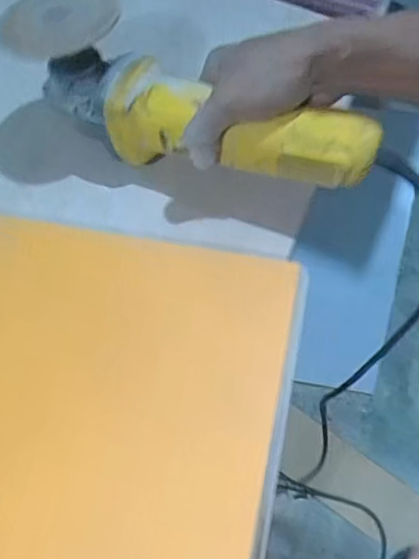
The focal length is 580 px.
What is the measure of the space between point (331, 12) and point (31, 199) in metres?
0.338

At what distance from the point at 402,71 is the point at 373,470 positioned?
36.90 inches

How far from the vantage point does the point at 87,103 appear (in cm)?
44.6

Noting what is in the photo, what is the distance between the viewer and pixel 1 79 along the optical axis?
528 mm

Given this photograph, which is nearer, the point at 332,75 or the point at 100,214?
the point at 332,75

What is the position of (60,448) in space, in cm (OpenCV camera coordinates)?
(-11.4, 12.9, 45.3)

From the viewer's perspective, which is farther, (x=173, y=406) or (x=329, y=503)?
(x=329, y=503)

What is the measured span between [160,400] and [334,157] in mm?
229

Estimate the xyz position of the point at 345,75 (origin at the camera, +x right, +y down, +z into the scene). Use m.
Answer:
(0.087, -0.130, 0.365)

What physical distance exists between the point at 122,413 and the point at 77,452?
0.145ft

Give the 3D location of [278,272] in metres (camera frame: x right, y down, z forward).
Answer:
(0.051, -0.005, 0.429)

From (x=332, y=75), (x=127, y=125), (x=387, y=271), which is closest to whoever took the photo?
(x=332, y=75)

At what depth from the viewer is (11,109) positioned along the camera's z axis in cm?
51.2

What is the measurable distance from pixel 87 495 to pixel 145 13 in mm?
449

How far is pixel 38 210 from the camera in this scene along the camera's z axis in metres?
0.470

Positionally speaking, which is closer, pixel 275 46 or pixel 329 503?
pixel 275 46

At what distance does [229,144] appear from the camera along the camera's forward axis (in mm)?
405

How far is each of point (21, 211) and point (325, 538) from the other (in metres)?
0.871

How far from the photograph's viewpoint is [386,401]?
1183 mm

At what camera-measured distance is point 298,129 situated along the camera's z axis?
0.388m

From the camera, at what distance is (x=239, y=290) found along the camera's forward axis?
44.0 cm

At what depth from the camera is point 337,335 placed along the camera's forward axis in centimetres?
112.5

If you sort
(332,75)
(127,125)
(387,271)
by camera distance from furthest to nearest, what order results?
(387,271) > (127,125) > (332,75)
